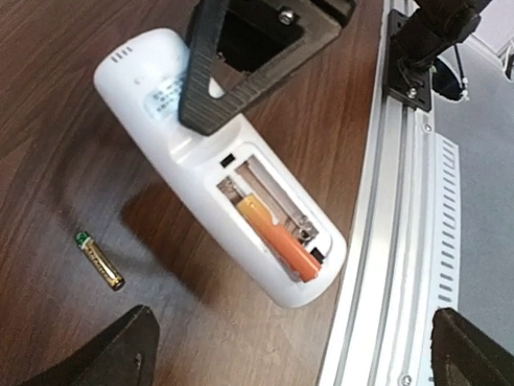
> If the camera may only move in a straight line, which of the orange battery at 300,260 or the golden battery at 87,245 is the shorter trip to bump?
The orange battery
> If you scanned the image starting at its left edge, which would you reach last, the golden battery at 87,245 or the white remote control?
The white remote control
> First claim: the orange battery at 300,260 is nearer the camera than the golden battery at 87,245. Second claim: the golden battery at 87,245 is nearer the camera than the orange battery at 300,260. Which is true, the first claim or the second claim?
The first claim
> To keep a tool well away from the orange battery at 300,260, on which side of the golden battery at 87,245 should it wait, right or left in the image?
Left
